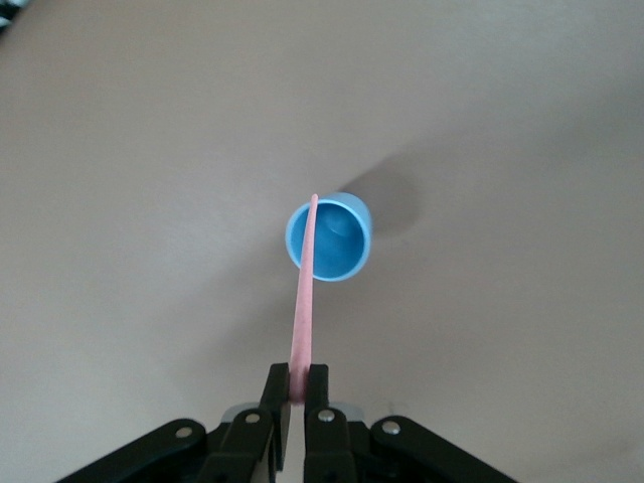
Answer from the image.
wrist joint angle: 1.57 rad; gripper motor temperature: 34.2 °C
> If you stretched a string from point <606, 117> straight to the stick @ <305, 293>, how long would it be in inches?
14.4
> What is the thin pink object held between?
Two black gripper fingers
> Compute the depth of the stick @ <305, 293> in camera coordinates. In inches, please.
7.8
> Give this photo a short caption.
Robot at work over a pale surface
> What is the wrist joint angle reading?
1.57 rad
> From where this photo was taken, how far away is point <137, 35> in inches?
17.6
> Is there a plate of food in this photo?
No, there is no plate of food in view.
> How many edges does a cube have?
A cube has 12 edges.
